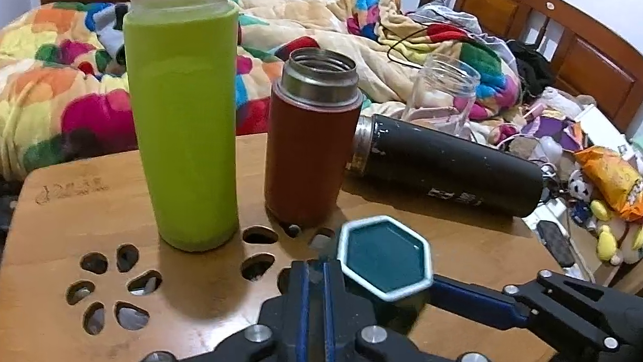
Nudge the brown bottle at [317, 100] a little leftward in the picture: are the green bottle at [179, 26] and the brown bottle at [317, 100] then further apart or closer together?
closer together
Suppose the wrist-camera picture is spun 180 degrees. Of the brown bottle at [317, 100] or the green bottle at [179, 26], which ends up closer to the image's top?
the brown bottle
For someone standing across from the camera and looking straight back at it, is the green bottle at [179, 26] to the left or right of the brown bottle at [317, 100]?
right
